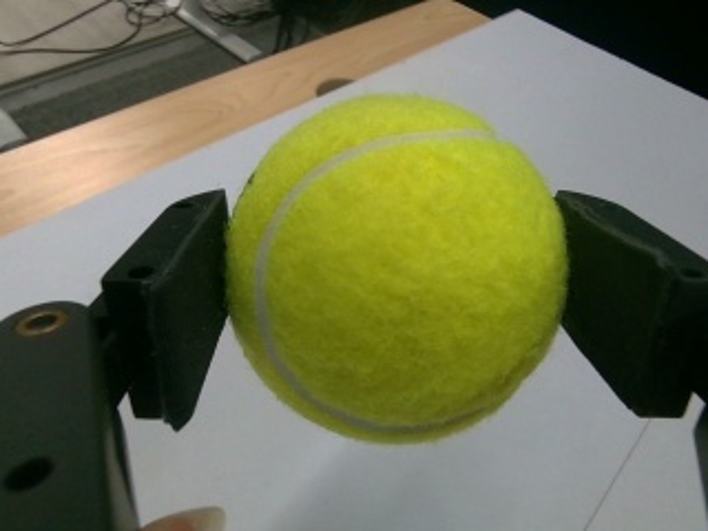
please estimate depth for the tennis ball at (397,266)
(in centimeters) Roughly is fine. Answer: 8
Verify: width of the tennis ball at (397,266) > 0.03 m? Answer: Yes
